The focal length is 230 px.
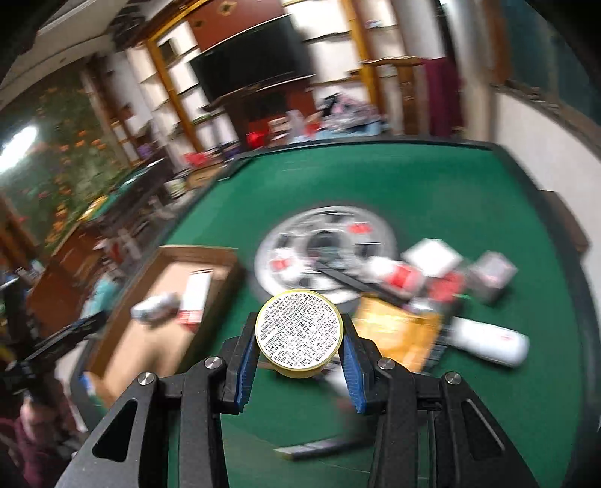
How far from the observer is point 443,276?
0.748 ft

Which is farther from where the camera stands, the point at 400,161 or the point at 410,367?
the point at 400,161

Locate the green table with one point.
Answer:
[526,400]

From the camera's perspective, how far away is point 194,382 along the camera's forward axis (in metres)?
0.065

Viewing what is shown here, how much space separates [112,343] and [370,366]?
1.450 feet

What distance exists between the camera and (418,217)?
0.321 meters

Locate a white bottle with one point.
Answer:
[492,344]

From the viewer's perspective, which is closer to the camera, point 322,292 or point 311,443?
point 311,443

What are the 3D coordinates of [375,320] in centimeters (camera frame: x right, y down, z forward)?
(7.6, 6.0, 21.0)

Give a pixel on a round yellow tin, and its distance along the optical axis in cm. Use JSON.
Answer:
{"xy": [299, 330], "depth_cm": 9.9}

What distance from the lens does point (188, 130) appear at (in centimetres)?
234.7

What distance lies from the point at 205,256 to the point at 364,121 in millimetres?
1725

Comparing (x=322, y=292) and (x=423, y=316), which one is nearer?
(x=423, y=316)

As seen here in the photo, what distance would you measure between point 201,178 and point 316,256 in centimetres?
258.9

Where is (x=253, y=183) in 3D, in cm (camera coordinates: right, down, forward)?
(-11.2, -19.5, 56.6)

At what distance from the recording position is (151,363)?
0.267m

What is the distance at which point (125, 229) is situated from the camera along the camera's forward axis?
5.131 ft

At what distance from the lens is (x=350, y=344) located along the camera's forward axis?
9.0cm

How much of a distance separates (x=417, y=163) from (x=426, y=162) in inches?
1.01

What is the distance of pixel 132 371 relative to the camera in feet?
0.864
